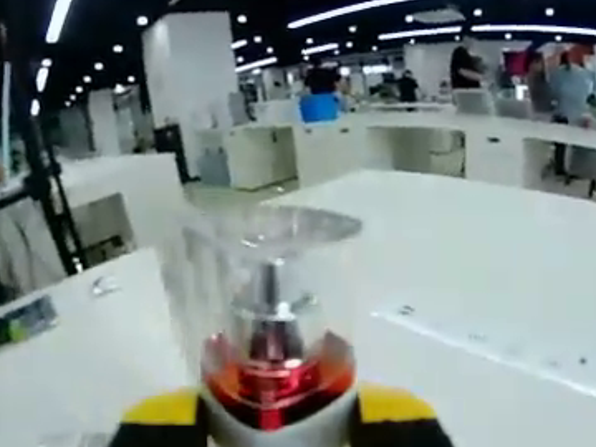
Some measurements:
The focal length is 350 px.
measured depth of point (570, 141):
4.9 ft.
point (113, 4) depth (from camera):
10.4 ft.
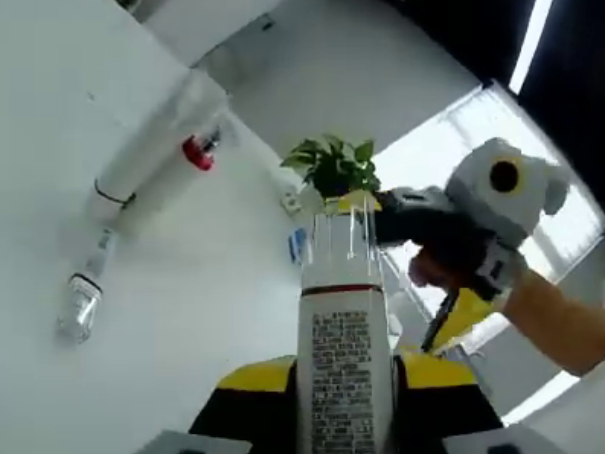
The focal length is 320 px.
measured depth of point (477, 83):
7.9 ft.
point (249, 89) depth (from camera):
9.8 ft.
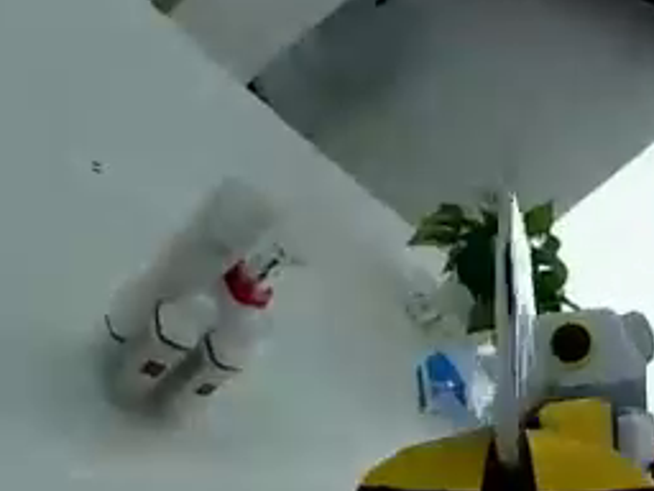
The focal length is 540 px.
measured depth of the white tube near (228, 223):
1.1 ft.
the red cap near (249, 287) depth (from camera):
1.3 ft.
